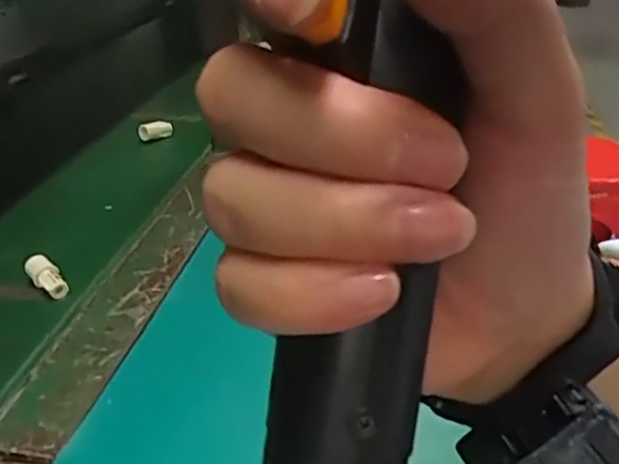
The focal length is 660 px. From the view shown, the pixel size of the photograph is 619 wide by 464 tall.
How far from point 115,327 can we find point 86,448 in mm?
103

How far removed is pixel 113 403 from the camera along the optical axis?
1.282 ft

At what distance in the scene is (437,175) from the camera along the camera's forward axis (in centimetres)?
12.0

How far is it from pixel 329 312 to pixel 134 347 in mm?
334

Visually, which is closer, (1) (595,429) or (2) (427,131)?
(2) (427,131)

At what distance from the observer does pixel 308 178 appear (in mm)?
124

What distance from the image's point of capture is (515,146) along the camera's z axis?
0.435 feet

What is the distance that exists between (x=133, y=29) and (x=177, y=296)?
1.118 m

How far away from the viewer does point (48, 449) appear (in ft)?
1.182

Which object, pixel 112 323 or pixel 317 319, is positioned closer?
pixel 317 319

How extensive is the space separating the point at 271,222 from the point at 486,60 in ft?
0.162

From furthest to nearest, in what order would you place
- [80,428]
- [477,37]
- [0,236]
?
[0,236] → [80,428] → [477,37]

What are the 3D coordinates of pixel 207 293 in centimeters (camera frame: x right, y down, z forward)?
(-7.4, 4.4, 47.6)

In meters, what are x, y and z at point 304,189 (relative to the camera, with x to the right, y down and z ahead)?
(-0.001, -0.008, 0.124)

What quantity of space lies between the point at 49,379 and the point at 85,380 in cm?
2.2

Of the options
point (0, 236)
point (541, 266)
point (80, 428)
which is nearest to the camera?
point (541, 266)

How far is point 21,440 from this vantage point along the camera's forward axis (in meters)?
0.366

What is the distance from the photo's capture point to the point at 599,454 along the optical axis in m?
0.154

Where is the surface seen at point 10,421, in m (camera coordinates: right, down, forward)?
(-0.172, 0.110, 0.380)

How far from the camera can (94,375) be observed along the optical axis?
0.413 m

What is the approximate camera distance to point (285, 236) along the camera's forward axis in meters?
0.126

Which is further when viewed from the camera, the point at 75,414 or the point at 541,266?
the point at 75,414

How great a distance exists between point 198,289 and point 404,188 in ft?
1.240
